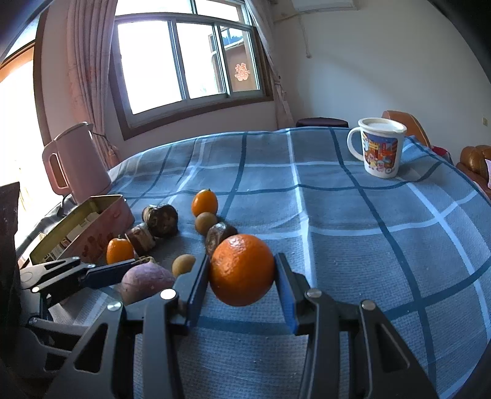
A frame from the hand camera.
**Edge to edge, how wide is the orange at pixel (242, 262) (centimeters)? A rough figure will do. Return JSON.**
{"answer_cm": 4}

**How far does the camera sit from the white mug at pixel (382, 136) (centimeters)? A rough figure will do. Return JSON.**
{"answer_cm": 22}

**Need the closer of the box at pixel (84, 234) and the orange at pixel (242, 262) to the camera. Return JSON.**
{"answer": "orange"}

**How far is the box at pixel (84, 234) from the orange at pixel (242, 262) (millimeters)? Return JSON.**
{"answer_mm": 230}

